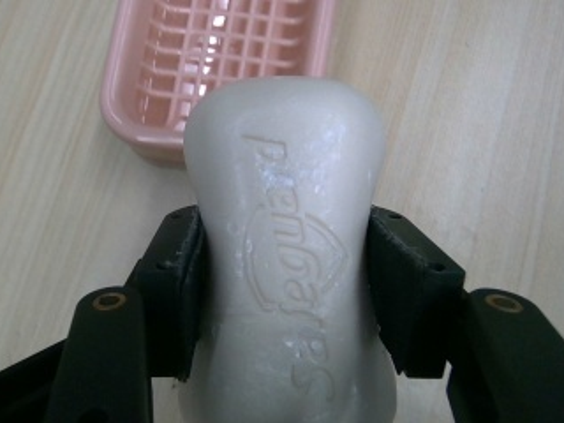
Operator: Depth check: which is nearer the camera, the dish located at (141,133) or point (385,66)?
Robot: dish located at (141,133)
Operator: camera to point (385,219) distance pls
Answer in millimeters. Digits only.
Robot: 91
Operator: Tell me which of point (76,203) and point (284,85) is more distant from the lens.
Robot: point (76,203)
Operator: Compare point (254,346) with point (29,126): which one is closer to the camera?
Robot: point (254,346)
Operator: what is distance of point (145,288) to the camera
Answer in millimeters. Digits only.
Robot: 68
Operator: distance from the dish located at (141,133) to point (29,126), in millimeters? Digits only.
Robot: 77
